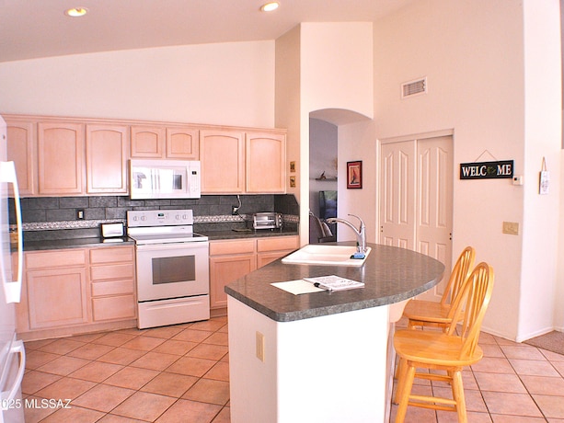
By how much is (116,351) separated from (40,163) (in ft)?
6.32

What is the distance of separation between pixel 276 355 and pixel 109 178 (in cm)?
327

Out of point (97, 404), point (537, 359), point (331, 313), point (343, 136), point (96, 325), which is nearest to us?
point (331, 313)

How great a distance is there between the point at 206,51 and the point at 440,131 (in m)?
2.88

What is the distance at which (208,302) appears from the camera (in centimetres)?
443

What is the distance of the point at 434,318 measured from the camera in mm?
2644

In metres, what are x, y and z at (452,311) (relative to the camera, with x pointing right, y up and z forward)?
(1.01, -0.59, 2.50)

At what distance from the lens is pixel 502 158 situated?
3857 millimetres

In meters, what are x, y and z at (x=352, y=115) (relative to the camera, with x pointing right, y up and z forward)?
(0.90, 1.22, 5.36)

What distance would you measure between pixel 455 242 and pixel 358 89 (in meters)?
2.18

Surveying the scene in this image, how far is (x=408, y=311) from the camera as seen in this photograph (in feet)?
9.19

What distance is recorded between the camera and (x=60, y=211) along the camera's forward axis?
4.39m

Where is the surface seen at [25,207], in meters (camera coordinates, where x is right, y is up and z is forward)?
(-2.60, 0.04, 4.26)

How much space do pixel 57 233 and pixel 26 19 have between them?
6.75ft

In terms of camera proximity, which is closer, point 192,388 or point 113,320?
point 192,388

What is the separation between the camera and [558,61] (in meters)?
4.06

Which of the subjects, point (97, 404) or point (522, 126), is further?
point (522, 126)

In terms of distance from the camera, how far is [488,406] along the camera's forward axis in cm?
269

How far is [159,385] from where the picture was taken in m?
2.98

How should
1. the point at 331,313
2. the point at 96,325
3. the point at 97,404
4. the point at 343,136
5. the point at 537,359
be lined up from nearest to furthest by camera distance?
the point at 331,313
the point at 97,404
the point at 537,359
the point at 96,325
the point at 343,136

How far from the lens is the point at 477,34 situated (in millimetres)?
4022

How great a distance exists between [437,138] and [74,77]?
393cm

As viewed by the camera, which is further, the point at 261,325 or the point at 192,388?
the point at 192,388
